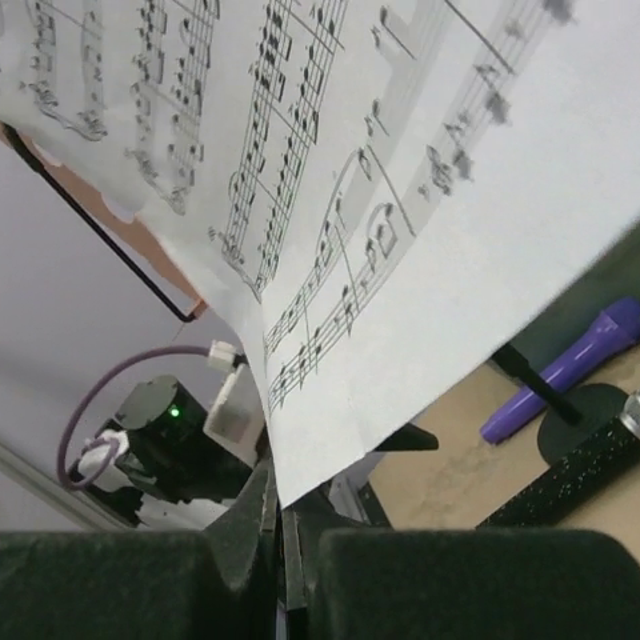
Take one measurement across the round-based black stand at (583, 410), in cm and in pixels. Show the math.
Real span ≈ 10.1 cm
Opposite edges: (538, 445), (616, 387)
Span in the image = √((616 − 538)² + (445 − 387)²) = 97 px
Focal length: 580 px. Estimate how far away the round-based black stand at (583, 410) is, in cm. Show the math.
Distance = focal length × real span / span in the image = 580 × 10.1 / 97 = 60.4 cm
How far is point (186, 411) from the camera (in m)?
0.460
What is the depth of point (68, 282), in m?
0.825
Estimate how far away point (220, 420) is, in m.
0.402
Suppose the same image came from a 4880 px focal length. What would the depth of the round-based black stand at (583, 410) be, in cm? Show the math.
Distance = focal length × real span / span in the image = 4880 × 10.1 / 97 = 508.1 cm
